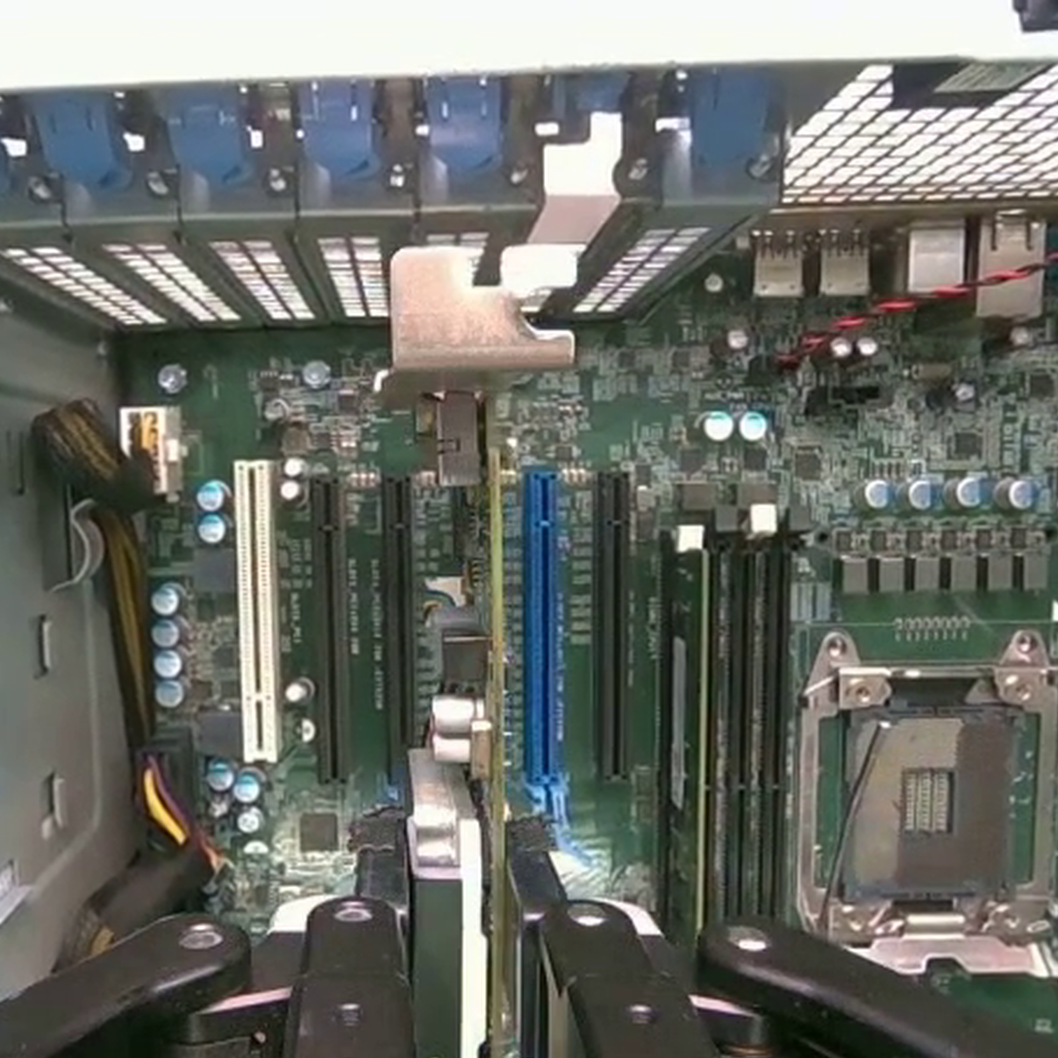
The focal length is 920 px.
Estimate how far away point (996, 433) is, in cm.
26.2
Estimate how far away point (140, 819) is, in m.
0.278
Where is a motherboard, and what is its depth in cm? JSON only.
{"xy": [801, 587], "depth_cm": 26.7}
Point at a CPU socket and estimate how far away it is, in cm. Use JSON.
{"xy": [940, 749], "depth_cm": 26.8}
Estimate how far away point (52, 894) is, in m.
0.216
